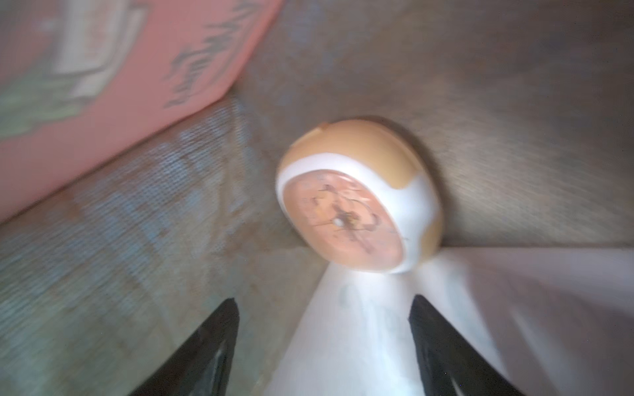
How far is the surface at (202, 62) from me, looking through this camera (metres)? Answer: 0.119 metres
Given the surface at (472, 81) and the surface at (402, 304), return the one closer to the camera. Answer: The surface at (472, 81)
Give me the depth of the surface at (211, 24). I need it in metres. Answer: 0.101 metres
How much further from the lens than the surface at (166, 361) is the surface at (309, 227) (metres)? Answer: 0.104 metres
